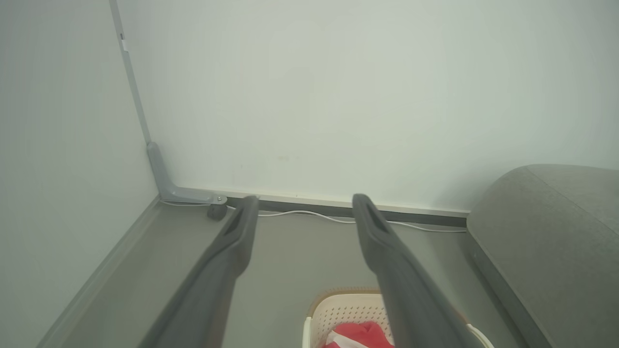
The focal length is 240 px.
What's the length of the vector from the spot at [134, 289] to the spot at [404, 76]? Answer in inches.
33.2 inches.
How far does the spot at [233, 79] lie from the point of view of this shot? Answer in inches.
23.3 inches.
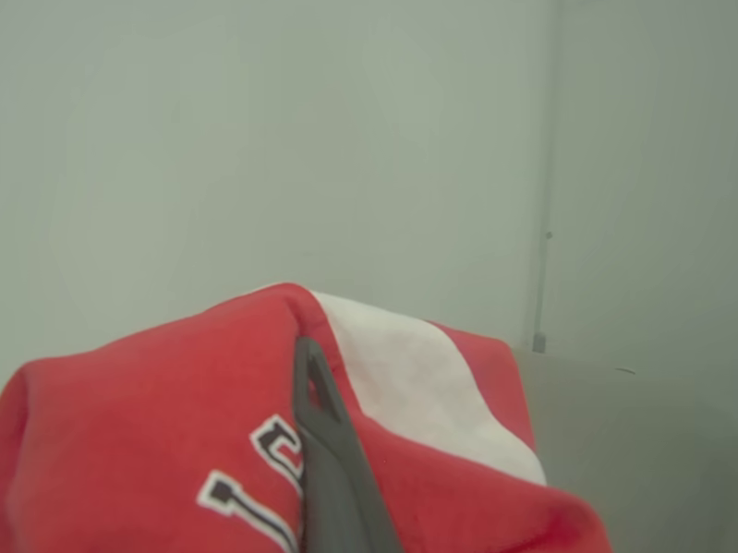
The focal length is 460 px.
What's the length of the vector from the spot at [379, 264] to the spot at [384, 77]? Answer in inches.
15.2 inches.
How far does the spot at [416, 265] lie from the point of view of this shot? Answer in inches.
46.5 inches.
